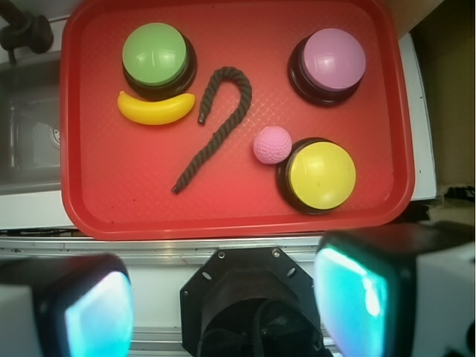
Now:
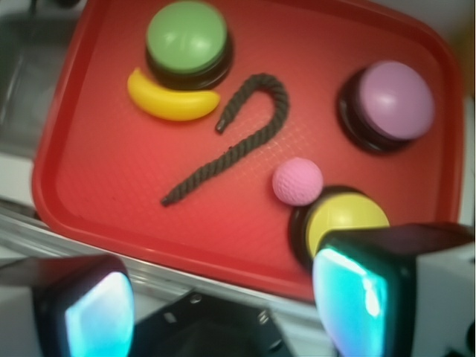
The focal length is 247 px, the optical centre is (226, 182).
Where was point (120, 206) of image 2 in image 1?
[141, 204]
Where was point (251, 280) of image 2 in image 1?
[259, 229]
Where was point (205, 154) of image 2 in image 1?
[196, 144]
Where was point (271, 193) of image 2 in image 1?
[255, 160]
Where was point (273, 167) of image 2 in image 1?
[251, 139]
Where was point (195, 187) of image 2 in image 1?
[196, 172]
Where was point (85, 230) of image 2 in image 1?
[120, 230]
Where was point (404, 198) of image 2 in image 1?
[361, 134]
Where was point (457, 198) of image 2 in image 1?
[404, 123]
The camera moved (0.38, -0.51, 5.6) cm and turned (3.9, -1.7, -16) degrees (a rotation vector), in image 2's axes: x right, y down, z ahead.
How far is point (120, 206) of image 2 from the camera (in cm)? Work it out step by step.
Same point in image 1: (141, 204)
Lens distortion: small
Without the rotation = (141, 204) rotated by (-3.9, 1.7, 16) degrees = (144, 197)
Parallax in x = 144 - 120 = 24 px
Pixels from centre = 144 - 226 = -82 px
Depth = (focal length * move right - pixels from centre * move ahead) / parallax = (247 * 0.38 - (-82) * 5.6) / 24 = (93.86 - (-459.2)) / 24 = 553.06 / 24 = 23.0 cm
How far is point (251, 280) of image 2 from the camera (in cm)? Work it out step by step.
Same point in image 1: (259, 229)
Lens distortion: small
Without the rotation = (259, 229) rotated by (-3.9, 1.7, 16) degrees = (250, 255)
Parallax in y = 255 - 280 = -25 px
Pixels from centre = 255 - 182 = 73 px
Depth = (focal length * move down - pixels from centre * move ahead) / parallax = (247 * (-0.51) - 73 * 5.6) / (-25) = (-125.97 - 408.8) / (-25) = -534.77 / (-25) = 21.4 cm
